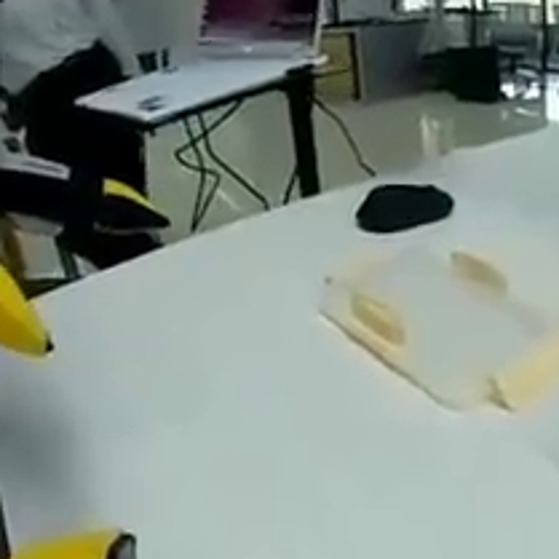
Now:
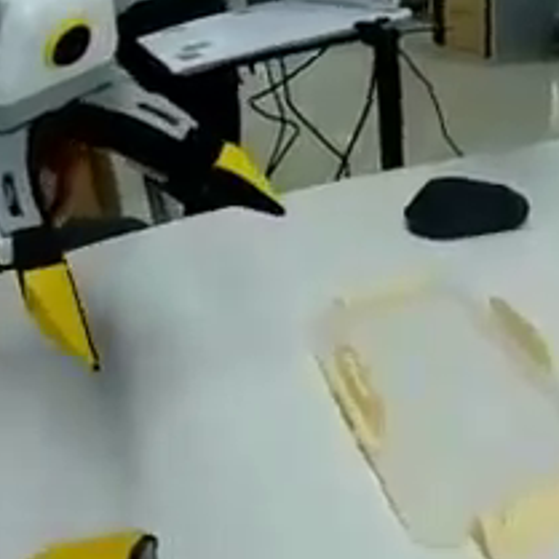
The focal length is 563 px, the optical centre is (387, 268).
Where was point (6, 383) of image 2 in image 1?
[57, 388]
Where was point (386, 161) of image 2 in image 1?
[305, 192]
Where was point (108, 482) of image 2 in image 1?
[194, 431]
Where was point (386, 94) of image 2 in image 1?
[301, 136]
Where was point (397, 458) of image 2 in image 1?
[417, 365]
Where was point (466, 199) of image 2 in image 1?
[405, 200]
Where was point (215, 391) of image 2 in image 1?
[256, 354]
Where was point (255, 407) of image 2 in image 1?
[294, 358]
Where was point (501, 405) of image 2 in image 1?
[477, 323]
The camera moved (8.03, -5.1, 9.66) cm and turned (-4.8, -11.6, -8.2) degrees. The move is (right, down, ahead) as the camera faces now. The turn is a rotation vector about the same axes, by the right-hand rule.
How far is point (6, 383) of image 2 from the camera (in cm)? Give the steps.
Match in image 1: (57, 388)
Lens distortion: too large to triangulate
Depth: about 30.9 cm
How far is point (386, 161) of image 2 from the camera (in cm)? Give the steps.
Match in image 1: (305, 192)
Lens distortion: small
Without the rotation = (305, 192) rotated by (4.8, 11.6, 8.2) degrees = (434, 141)
Shift in x = 434 - 386 = 48 px
Pixels from centre = 434 - 387 = 47 px
Depth = (focal length * move right - pixels from centre * move ahead) / shift = (563 * 8.03 - 47 * 9.66) / 48 = (4520.89 - 454.02) / 48 = 4066.87 / 48 = 84.7 cm
